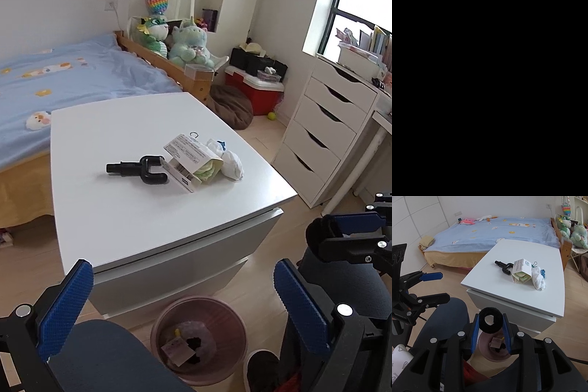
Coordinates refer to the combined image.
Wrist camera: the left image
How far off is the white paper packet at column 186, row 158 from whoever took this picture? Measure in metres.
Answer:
About 0.284 metres.
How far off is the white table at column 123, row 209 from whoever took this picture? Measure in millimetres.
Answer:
Estimated at 265 millimetres.
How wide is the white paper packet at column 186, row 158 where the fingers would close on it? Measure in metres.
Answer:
Just about 0.079 metres.
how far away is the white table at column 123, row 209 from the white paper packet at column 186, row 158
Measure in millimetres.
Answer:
The distance is about 102 millimetres.
